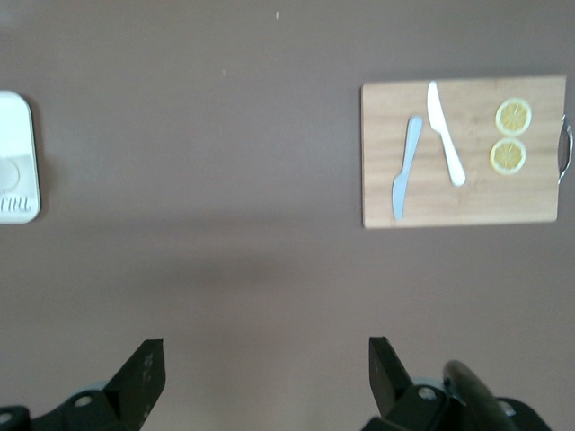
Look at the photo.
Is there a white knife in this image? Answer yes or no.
Yes.
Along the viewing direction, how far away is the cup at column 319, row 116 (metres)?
I don't see any cup in this image.
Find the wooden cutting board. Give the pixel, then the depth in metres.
column 462, row 202, 0.587 m
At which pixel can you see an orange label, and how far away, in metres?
This image doesn't seem to have an orange label in it.
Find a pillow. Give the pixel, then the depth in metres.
This photo doesn't show any pillow.
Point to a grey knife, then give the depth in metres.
column 405, row 166, 0.578 m
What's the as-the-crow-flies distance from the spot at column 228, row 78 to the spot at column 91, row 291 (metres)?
A string stretched from the spot at column 228, row 78 to the spot at column 91, row 291 would measure 0.450 m.
